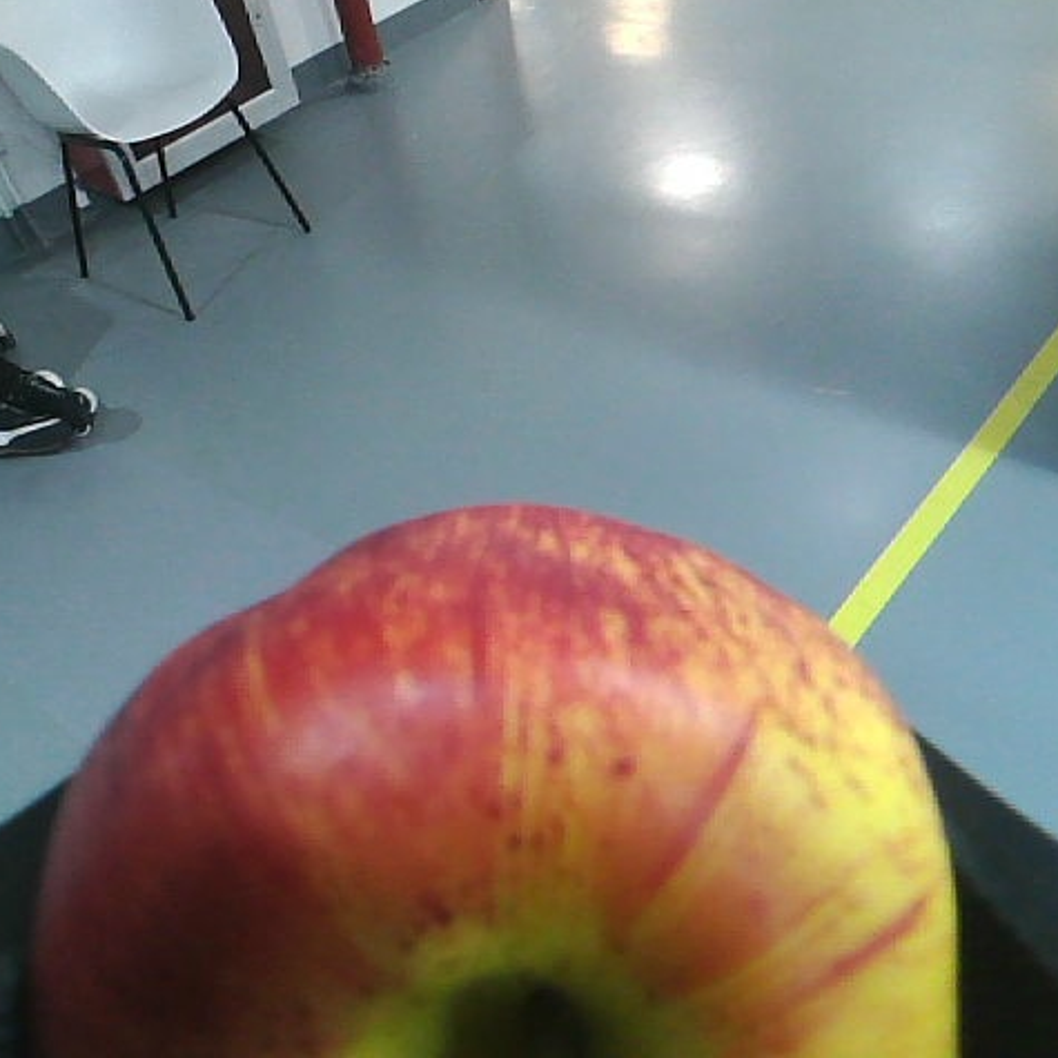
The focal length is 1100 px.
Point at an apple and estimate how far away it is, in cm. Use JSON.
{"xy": [526, 785], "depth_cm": 7.5}
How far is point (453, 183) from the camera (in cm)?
312.4
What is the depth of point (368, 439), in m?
2.26
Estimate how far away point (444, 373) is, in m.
2.40
